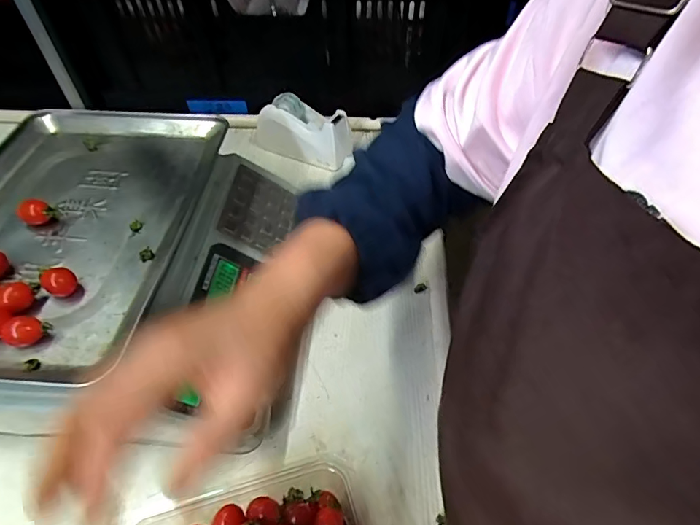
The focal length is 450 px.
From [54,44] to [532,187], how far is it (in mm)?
736

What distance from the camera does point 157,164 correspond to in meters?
0.482

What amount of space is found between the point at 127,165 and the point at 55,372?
0.242 meters

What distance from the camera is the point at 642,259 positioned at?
169 mm

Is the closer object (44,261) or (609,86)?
(609,86)

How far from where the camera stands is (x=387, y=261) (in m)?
0.333

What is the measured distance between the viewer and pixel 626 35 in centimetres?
20.9

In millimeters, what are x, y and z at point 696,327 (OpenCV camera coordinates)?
(116, 22, 152)

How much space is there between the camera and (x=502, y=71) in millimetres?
300

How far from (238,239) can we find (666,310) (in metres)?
0.398

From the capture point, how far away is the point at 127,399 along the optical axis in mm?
217

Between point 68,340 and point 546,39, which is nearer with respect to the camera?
point 546,39

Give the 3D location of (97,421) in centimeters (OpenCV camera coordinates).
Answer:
(-11.7, 7.3, 20.9)

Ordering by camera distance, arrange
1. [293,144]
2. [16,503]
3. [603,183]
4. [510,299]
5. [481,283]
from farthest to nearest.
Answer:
[293,144]
[16,503]
[481,283]
[510,299]
[603,183]

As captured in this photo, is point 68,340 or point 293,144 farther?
point 293,144

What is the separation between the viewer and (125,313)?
14.18 inches

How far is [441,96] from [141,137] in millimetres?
351

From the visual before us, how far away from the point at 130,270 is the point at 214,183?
5.89 inches

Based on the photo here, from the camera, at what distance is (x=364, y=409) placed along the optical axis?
43.5 centimetres

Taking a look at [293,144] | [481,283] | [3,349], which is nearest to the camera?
[481,283]

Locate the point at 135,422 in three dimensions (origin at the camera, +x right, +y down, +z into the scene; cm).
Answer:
(-10.2, 7.6, 21.5)

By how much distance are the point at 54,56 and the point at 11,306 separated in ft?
1.671

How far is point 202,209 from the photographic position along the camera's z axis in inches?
18.34
